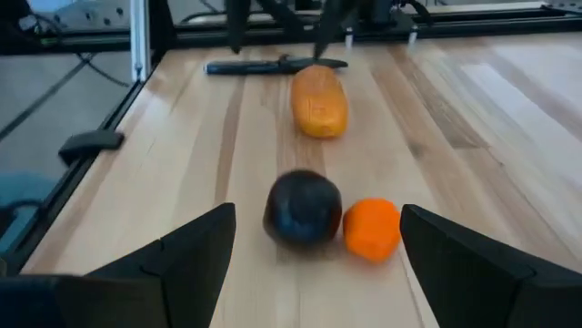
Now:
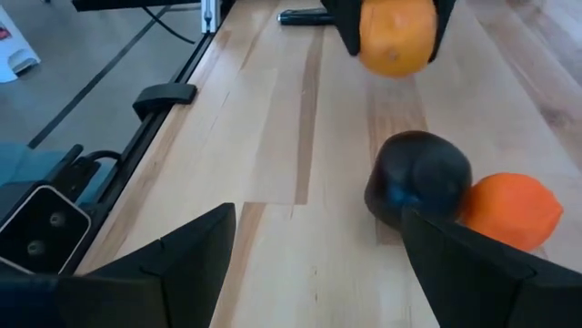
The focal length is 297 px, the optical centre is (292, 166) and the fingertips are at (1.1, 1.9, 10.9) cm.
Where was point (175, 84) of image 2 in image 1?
[103, 131]
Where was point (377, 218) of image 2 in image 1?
[274, 241]
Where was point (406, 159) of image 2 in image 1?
[289, 193]
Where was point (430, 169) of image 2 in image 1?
[307, 201]
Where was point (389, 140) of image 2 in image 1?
[279, 178]
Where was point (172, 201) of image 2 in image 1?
[96, 240]
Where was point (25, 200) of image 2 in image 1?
out of view
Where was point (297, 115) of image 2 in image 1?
[217, 158]
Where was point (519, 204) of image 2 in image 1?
[374, 223]
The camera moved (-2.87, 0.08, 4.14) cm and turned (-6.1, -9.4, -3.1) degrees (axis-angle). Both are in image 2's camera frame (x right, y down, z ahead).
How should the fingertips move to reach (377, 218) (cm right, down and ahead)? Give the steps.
Match in image 1: (274, 241)
Lens distortion: small
With the camera's turn undone = (274, 241) rotated by (6.1, 9.4, 3.1) degrees = (320, 208)
Parallax in x = 320 − 377 = -57 px
Pixels from centre = 320 − 292 = 28 px
Depth = (focal length × move right − pixels from centre × move ahead) ÷ parallax = (297 × (-2.87) − 28 × 4.14) ÷ (-57) = (-852.39 − 115.92) ÷ (-57) = -968.31 ÷ (-57) = 17.0 cm
Right of the camera = (x − centre x) × depth ÷ focal length = (377 − 292) × 17.0 ÷ 297 = 4.9 cm
Down from the camera = (y − centre y) × depth ÷ focal length = (218 − 166) × 17.0 ÷ 297 = 3.0 cm
Offset = (right, down, depth) − fingertips = (4.9, 3.0, 17.0) − (1.1, 1.9, 10.9) = (3.8, 1.1, 6.1) cm
Is that point where the fingertips would close? no
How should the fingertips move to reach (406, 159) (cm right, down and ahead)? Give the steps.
Match in image 1: (289, 193)
Lens distortion: small
With the camera's turn undone = (289, 193) rotated by (6.1, 9.4, 3.1) degrees = (337, 163)
Parallax in x = 337 − 406 = -69 px
Pixels from centre = 337 − 292 = 45 px
Depth = (focal length × move right − pixels from centre × move ahead) ÷ parallax = (297 × (-2.87) − 45 × 4.14) ÷ (-69) = (-852.39 − 186.3) ÷ (-69) = -1038.69 ÷ (-69) = 15.1 cm
Right of the camera = (x − centre x) × depth ÷ focal length = (406 − 292) × 15.1 ÷ 297 = 5.8 cm
Down from the camera = (y − centre y) × depth ÷ focal length = (159 − 166) × 15.1 ÷ 297 = -0.4 cm
Offset = (right, down, depth) − fingertips = (5.8, -0.4, 15.1) − (1.1, 1.9, 10.9) = (4.7, -2.3, 4.2) cm
Is that point where the fingertips would close? no
